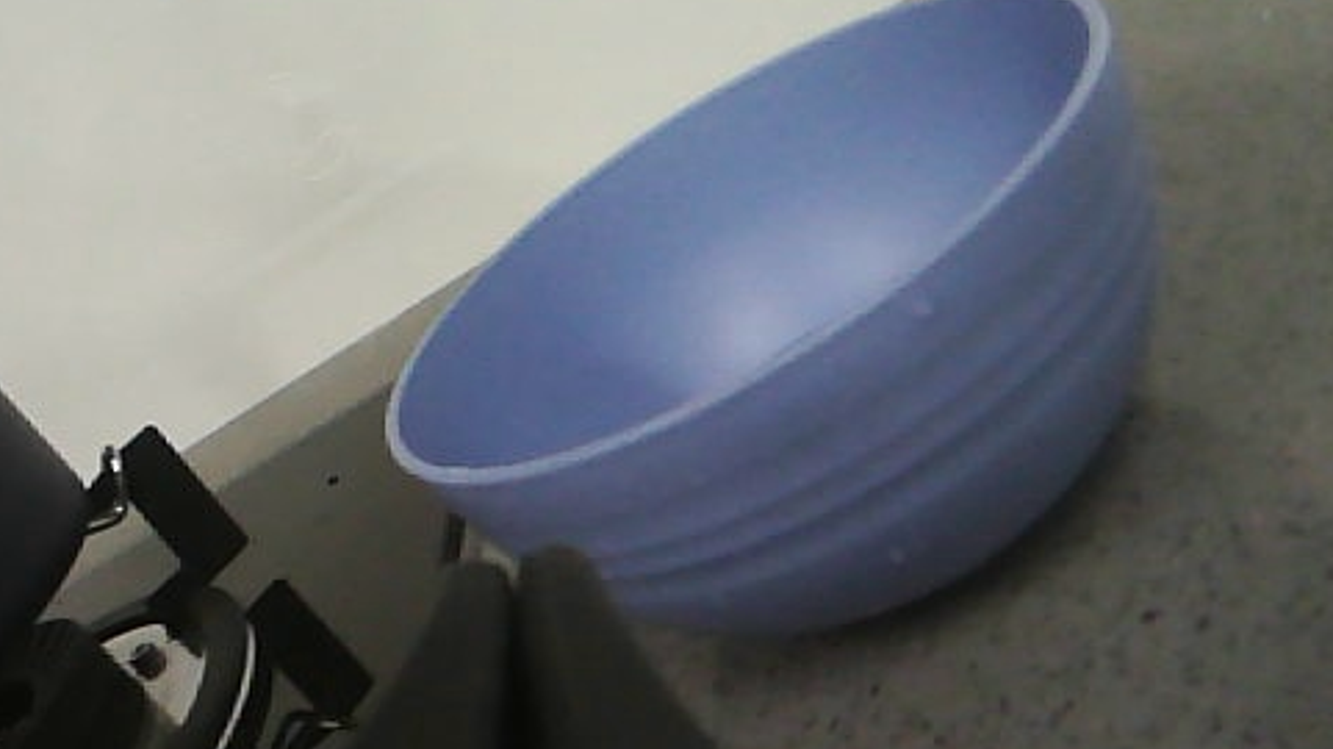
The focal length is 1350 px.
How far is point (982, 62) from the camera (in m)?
0.28
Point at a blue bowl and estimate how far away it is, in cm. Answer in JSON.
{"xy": [799, 356], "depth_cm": 18.3}
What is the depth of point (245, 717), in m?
0.35
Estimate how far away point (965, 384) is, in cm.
19.2
